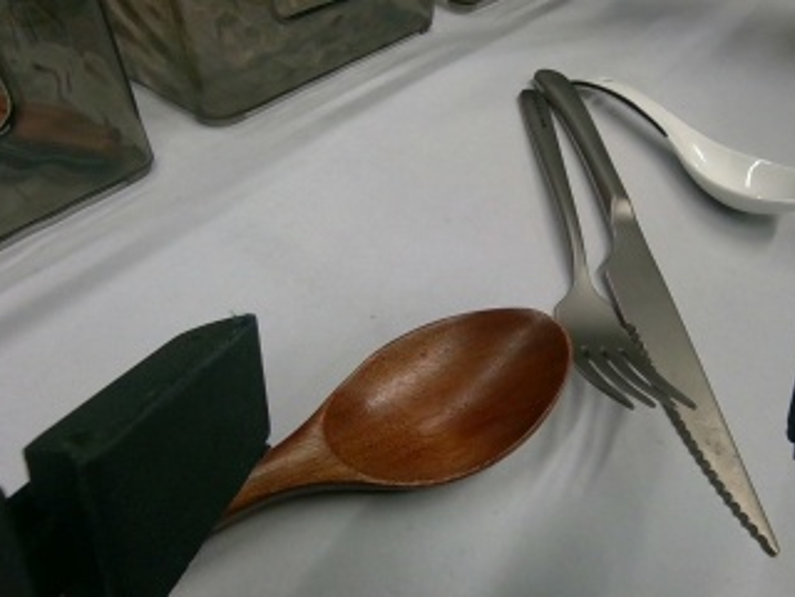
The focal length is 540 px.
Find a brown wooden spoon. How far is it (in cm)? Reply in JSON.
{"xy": [450, 399], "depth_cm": 13.6}
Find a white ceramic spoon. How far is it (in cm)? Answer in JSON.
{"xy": [736, 170], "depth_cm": 22.8}
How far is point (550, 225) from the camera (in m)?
0.203
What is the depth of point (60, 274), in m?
0.155
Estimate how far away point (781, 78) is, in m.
0.326
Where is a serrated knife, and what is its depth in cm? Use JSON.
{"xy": [662, 337], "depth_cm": 17.0}
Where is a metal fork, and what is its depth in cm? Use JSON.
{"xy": [575, 262], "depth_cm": 18.8}
